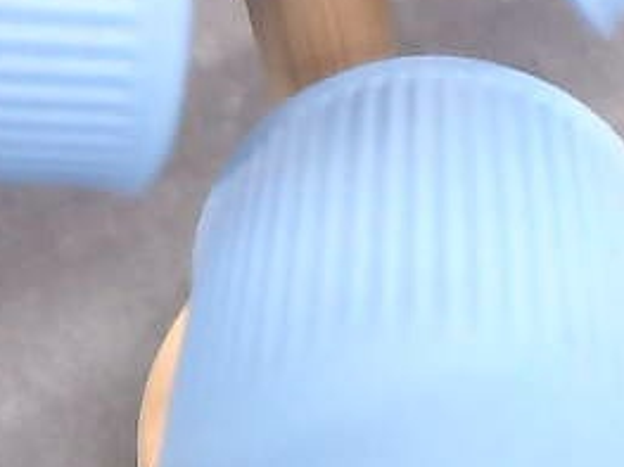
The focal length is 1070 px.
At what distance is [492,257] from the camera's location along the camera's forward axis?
107mm

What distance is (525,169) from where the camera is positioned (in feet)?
0.39

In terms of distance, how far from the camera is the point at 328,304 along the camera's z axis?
0.10 m

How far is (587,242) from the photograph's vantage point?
4.46 inches

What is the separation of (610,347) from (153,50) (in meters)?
0.07

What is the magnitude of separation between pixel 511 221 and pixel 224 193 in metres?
0.04

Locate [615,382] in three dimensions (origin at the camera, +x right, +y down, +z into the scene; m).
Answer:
(0.029, 0.014, 0.100)

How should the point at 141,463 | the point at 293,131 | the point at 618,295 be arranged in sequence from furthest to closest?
1. the point at 141,463
2. the point at 293,131
3. the point at 618,295

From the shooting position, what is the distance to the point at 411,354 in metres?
0.10

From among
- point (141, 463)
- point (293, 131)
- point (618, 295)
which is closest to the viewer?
point (618, 295)

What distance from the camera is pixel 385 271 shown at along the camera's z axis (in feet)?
0.35

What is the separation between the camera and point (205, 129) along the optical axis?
0.41 metres

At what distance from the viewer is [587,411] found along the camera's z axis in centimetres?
9.6

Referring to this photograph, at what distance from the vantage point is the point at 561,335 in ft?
0.33

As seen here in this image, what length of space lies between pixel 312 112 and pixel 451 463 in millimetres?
56

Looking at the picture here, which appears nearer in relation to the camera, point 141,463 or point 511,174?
point 511,174

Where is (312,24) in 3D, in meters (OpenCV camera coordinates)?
(0.000, -0.035, 0.190)

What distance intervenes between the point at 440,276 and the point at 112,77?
0.06m

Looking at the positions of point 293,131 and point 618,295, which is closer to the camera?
point 618,295

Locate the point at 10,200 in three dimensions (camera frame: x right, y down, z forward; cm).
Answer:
(-10.5, -1.1, 40.0)

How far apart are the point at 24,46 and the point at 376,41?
0.08 m
